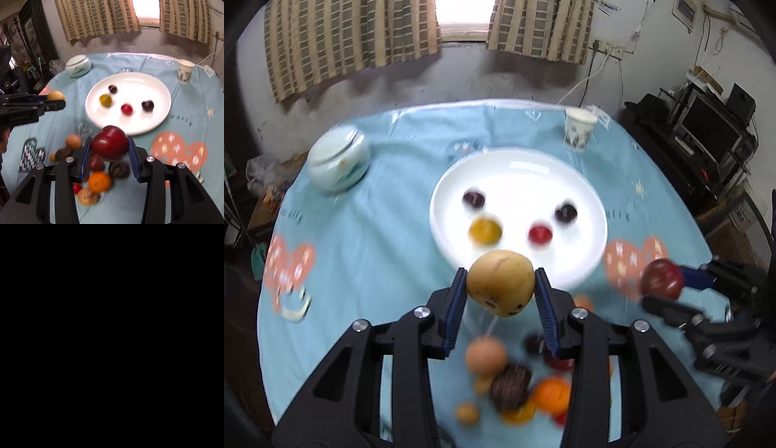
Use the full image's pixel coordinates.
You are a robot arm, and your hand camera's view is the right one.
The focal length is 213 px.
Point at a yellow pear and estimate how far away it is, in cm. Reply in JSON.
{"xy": [500, 288], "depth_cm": 9.8}
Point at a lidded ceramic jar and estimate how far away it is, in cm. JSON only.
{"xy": [337, 162], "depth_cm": 26.7}
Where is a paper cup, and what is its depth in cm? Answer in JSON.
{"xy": [579, 129], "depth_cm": 39.1}
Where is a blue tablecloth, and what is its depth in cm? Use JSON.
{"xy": [379, 241], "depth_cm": 26.4}
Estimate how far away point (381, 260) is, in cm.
25.0
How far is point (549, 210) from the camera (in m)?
0.32
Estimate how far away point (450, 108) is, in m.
0.49
